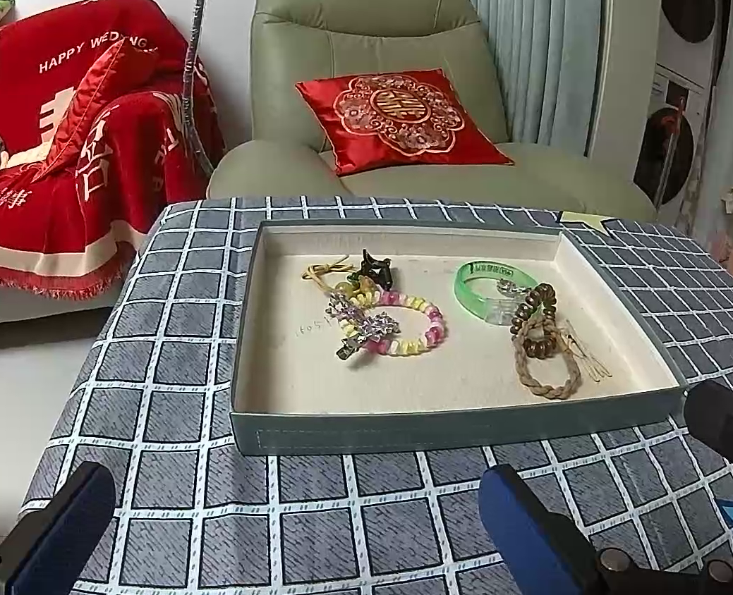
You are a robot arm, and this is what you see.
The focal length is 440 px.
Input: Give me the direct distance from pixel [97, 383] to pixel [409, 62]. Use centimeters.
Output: 123.1 centimetres
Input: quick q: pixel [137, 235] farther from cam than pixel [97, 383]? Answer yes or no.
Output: yes
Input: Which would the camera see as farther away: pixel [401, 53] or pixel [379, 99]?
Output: pixel [401, 53]
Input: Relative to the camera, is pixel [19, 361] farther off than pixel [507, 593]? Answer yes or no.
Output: yes
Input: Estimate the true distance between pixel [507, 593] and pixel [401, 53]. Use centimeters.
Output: 131.5 centimetres
